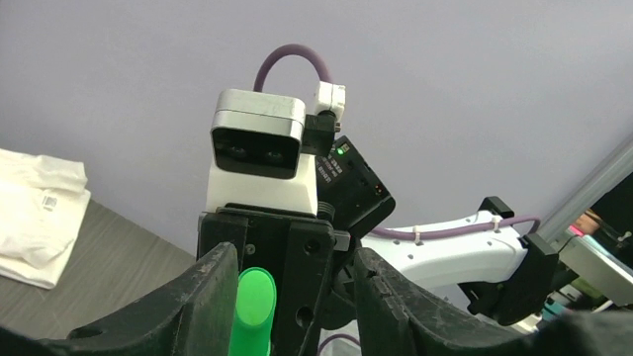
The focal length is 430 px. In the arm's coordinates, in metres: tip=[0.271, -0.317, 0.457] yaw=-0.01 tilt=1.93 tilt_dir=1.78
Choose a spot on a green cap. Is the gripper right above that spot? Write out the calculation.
Green cap: at (249, 349)
Going straight down, the gripper lands at: (263, 294)
Offset right in the picture ~ 0.003 m
Offset up in the picture ~ -0.013 m
Picture right, in the arm's axes = (cos(yaw), sin(yaw)) = (cos(-0.01), sin(-0.01)) = (1.000, -0.010)
Picture up, in the arm's axes = (-sin(yaw), cos(yaw)) = (0.010, 1.000)
Move = offset right * picture right + offset up * picture up = 0.003 * (1.000, -0.010) + (-0.013) * (0.010, 1.000) = (0.003, -0.013) m
New position = tip + move = (0.271, -0.317) + (0.003, -0.013) = (0.274, -0.330) m
Length of the move = sqrt(0.003**2 + (-0.013)**2) = 0.013 m
Lined up (within 0.02 m)? 0.013 < 0.02, so yes
